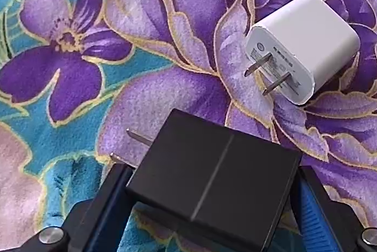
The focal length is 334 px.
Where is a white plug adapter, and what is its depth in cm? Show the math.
Position in the image: (301, 47)
Endpoints: (266, 17), (327, 82)
Size in the image = sqrt((327 - 266)^2 + (82 - 17)^2) = 89 px
Real size ≈ 4.1 cm
Distance = focal length * real size / size in the image = 334 * 4.1 / 89 = 15.4 cm
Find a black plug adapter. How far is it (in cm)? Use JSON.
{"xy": [217, 187], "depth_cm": 10.5}
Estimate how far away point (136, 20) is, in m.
0.164
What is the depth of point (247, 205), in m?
0.101
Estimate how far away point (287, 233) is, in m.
0.124
